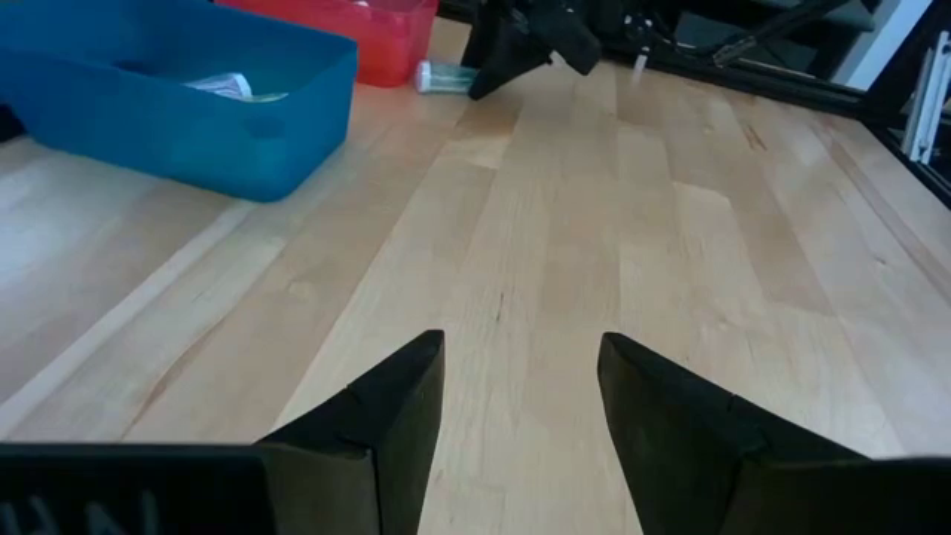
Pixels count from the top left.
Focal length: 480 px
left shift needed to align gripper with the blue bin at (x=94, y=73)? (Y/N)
Y
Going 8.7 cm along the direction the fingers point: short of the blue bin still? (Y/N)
Y
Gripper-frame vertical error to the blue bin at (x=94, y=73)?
up by 6.8 cm
